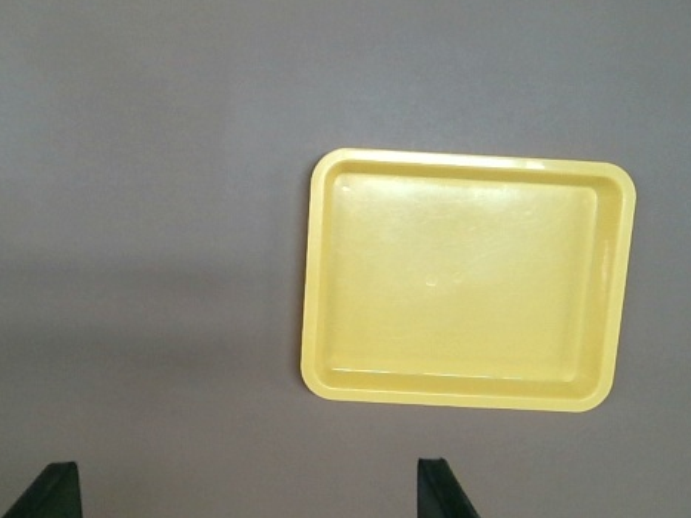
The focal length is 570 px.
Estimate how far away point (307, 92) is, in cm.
59.5
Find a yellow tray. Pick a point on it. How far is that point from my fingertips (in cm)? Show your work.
Where the fingertips would meet: pixel (249, 471), depth ≈ 16.4 cm
Yellow tray: pixel (466, 276), depth ≈ 61.7 cm
Ahead = object depth − fingertip depth = 61.7 − 16.4 = 45.3 cm
Right of the fingertips ≈ 20.4 cm
Down from the fingertips ≈ -4.6 cm
Distance = √(ahead² + right² + down²) = √(45.3² + 20.4² + (-4.6)²) = 49.9 cm
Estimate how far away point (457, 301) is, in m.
0.620
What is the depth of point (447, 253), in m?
0.614
